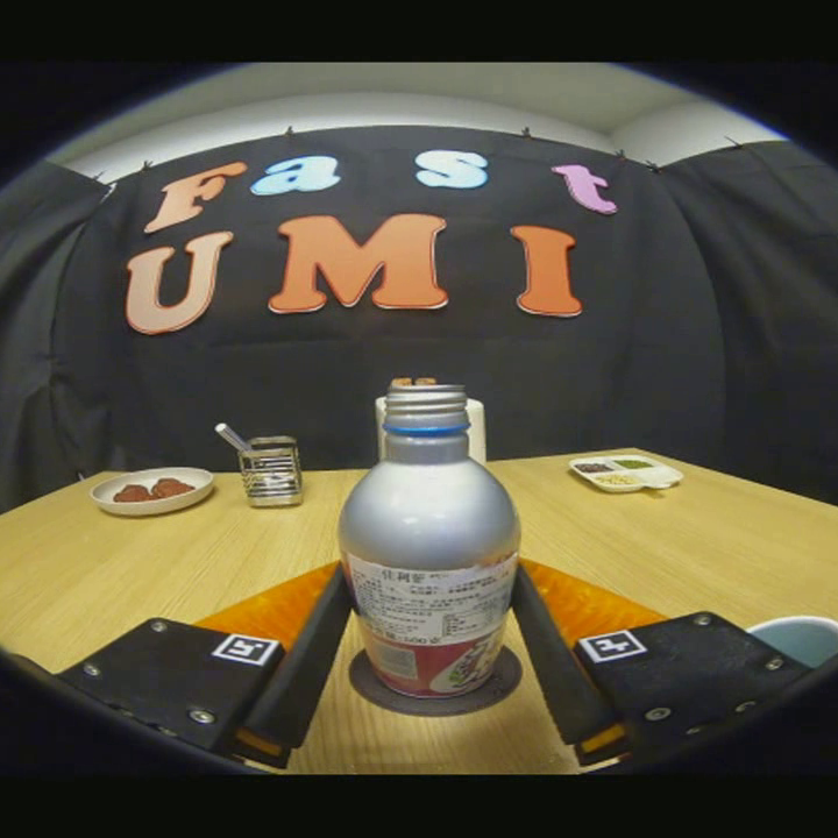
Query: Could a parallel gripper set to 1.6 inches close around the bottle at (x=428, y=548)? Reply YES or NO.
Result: NO
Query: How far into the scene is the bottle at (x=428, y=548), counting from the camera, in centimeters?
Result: 10.2 centimeters, roughly.
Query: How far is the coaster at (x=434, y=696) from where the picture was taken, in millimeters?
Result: It's roughly 125 millimeters from the lens.
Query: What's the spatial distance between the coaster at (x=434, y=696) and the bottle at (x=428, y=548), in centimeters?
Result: ~9.4 centimeters
